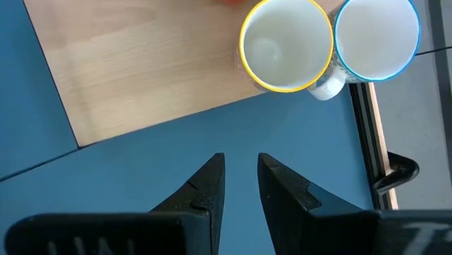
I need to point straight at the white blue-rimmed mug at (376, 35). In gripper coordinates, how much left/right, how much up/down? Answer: Right: 134 mm and up: 61 mm
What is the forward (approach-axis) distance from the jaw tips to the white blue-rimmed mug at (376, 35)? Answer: 139 mm
